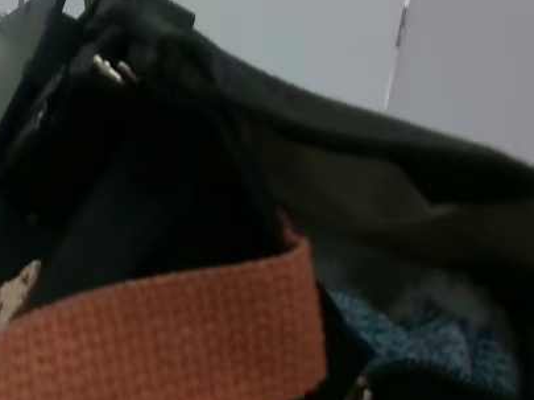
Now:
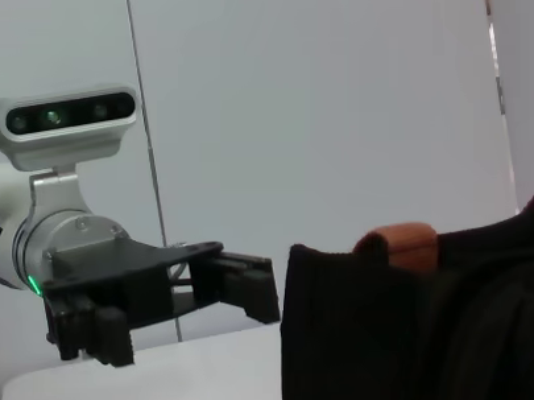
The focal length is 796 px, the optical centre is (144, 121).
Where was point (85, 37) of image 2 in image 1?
out of view
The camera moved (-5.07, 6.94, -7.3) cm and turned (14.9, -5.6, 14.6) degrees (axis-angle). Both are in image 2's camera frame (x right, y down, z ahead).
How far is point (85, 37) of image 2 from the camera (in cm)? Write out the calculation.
Same point in image 1: out of view, so can't triangulate
Estimated depth ≈ 84.3 cm
